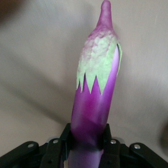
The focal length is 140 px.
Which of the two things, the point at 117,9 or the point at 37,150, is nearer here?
the point at 37,150

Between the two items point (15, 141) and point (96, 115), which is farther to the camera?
point (15, 141)

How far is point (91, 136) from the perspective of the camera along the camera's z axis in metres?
0.119

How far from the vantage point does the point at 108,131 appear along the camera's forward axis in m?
0.137

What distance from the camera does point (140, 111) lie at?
167 millimetres

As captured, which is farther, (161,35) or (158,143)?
(158,143)

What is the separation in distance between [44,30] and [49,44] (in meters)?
0.016

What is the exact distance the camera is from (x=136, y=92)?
16.2 centimetres

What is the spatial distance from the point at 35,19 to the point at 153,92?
160 mm

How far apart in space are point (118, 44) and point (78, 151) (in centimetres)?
10.0

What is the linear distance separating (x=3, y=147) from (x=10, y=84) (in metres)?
0.093

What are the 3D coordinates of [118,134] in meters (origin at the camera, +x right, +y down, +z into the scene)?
(0.046, 0.068, 0.177)

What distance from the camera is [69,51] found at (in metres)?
0.157

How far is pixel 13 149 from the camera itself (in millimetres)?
108

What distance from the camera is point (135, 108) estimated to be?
0.167 metres

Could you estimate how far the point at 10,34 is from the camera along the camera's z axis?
0.157 metres

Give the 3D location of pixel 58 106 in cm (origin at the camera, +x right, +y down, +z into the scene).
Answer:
(-3.2, 2.9, 17.4)

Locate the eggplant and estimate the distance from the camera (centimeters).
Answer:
(95,104), 11.1 centimeters
